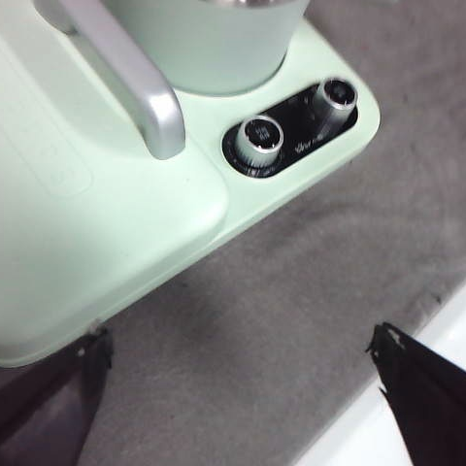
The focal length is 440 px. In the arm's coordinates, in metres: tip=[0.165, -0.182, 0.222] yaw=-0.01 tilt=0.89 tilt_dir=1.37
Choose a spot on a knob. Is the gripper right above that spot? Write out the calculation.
Knob: at (259, 135)
Where the gripper would land: (181, 422)
Error right in the picture ≈ 0.036 m
Error up in the picture ≈ 0.180 m
Picture right, in the arm's axes = (cos(yaw), sin(yaw)) = (cos(-0.01), sin(-0.01)) = (1.000, -0.010)
Picture up, in the arm's axes = (-sin(yaw), cos(yaw)) = (0.010, 1.000)
Move = error right * picture right + error up * picture up = 0.036 * (1.000, -0.010) + 0.180 * (0.010, 1.000) = (0.038, 0.180) m
Goal = tip + move = (0.165, -0.182) + (0.038, 0.180) = (0.203, -0.002) m
Distance to move = sqrt(0.038^2 + 0.180^2) = 0.184 m
Lined up (within 0.02 m)? 0.184 >= 0.02, so no
